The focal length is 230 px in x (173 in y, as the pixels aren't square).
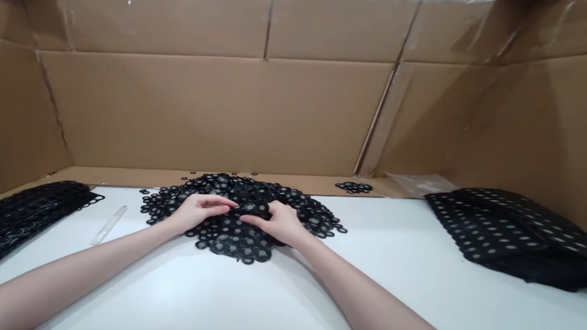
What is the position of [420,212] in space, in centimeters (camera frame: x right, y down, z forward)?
(28.0, 14.7, 64.3)

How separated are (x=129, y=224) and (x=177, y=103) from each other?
0.461 meters

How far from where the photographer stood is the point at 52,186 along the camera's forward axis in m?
0.374

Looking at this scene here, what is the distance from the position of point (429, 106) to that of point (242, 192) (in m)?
0.645

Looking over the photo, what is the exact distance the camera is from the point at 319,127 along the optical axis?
76.6 cm

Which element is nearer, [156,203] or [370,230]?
[156,203]

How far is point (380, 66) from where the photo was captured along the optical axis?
0.726 metres

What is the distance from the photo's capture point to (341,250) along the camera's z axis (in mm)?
434

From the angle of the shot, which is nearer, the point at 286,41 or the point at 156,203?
the point at 156,203

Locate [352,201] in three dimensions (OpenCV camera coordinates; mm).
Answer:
(138, 124, 646)

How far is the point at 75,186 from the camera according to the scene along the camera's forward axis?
15.87 inches

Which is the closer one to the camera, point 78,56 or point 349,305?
point 349,305

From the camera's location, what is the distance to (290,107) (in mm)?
719

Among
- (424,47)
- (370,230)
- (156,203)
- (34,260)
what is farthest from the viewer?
(424,47)

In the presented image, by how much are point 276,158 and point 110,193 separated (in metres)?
0.504

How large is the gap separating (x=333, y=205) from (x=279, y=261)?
0.281 m

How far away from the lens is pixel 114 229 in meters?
0.332

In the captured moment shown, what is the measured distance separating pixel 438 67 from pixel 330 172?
44.7 centimetres

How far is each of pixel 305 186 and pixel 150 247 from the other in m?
0.480

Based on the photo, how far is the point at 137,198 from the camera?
1.525 feet

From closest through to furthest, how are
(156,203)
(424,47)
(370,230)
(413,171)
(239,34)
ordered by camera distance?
(156,203), (370,230), (239,34), (424,47), (413,171)

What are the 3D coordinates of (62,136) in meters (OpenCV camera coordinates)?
(-0.694, -0.120, 0.537)

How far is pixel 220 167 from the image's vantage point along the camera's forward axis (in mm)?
720
